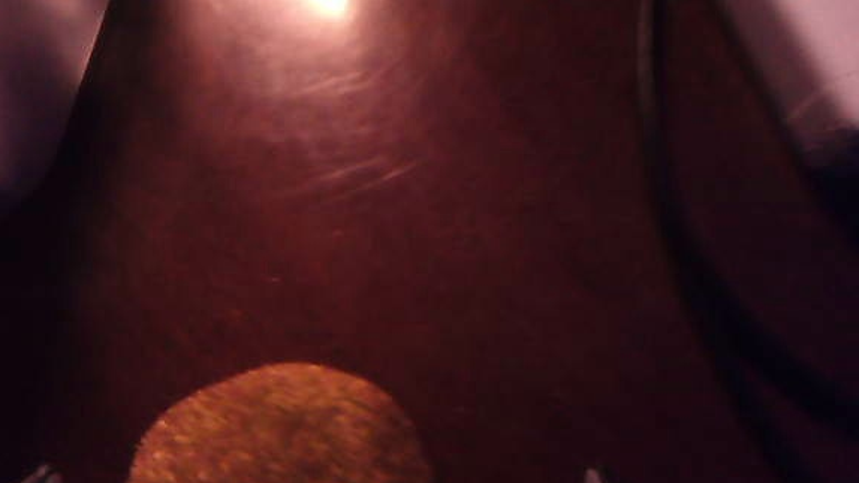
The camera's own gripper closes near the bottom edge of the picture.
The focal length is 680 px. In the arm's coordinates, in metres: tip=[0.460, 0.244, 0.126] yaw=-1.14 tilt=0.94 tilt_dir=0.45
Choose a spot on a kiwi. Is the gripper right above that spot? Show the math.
Kiwi: at (276, 476)
Where the gripper would land: (336, 478)
Gap right in the image ≈ -0.009 m
Gap up in the image ≈ 0.001 m
Image right, in the arm's axes = (cos(yaw), sin(yaw)) = (cos(-1.14), sin(-1.14)) = (0.418, -0.909)
Image up, in the arm's axes = (-sin(yaw), cos(yaw)) = (0.909, 0.418)
Move = gap right × image right + gap up × image up = -0.009 × (0.418, -0.909) + 0.001 × (0.909, 0.418) = (-0.003, 0.009) m
Goal = tip + move = (0.460, 0.244) + (-0.003, 0.009) = (0.457, 0.253) m
Length of the move = √((-0.003)² + 0.009²) = 0.009 m
Lined up (within 0.02 m)? 0.009 < 0.02, so yes
